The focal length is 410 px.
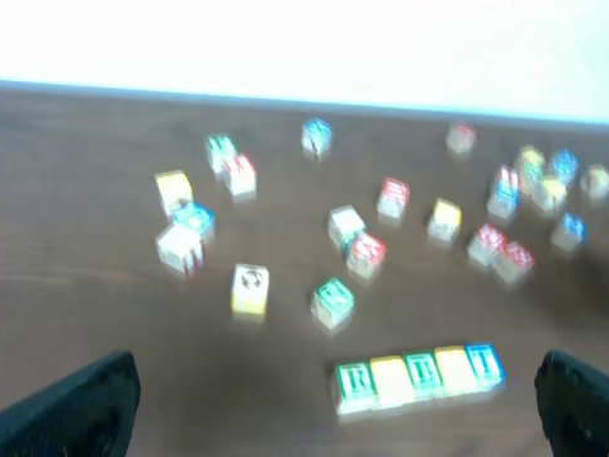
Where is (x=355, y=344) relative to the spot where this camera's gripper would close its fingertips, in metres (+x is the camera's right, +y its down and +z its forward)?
(0.043, 0.075, 0.290)

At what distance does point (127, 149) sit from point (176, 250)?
0.684 feet

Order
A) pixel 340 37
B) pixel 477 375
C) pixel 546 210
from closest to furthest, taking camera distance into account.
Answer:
pixel 477 375 → pixel 546 210 → pixel 340 37

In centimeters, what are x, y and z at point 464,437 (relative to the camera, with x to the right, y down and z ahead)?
(13.6, 17.7, 33.8)

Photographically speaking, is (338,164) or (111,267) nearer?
(111,267)

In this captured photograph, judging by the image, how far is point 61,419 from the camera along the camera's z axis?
74 millimetres

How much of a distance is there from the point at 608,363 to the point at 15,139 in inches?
28.20

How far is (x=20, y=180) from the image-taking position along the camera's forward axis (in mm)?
471

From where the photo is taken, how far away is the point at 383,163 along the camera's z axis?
0.59 metres

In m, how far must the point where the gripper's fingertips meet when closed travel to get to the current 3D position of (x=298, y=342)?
0.29

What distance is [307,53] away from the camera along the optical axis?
62.1 cm

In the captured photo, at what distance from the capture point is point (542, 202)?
22.26 inches

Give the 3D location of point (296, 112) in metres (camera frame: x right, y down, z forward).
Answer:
(-0.012, -0.182, 0.648)

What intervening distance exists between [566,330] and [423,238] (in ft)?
0.61

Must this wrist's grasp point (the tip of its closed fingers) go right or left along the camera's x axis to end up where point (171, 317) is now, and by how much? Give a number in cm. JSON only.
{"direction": "left", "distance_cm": 12.5}

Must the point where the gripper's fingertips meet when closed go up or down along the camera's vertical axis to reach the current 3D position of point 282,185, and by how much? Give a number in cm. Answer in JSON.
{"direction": "up", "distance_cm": 8.7}

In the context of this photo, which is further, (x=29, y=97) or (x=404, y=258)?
(x=29, y=97)

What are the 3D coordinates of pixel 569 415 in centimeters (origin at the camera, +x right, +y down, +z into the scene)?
(5.1, 3.6, 7.5)

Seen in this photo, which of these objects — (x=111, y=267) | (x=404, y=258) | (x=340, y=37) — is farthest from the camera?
(x=340, y=37)

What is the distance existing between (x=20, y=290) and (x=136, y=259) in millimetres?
97

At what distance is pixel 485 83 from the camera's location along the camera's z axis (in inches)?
27.31

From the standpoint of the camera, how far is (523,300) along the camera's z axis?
17.67 inches

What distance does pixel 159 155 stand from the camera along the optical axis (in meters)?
0.53

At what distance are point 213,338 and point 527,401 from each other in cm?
29.4

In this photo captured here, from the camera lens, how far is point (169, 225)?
0.45m

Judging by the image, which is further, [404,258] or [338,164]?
[338,164]

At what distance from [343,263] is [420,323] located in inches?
4.04
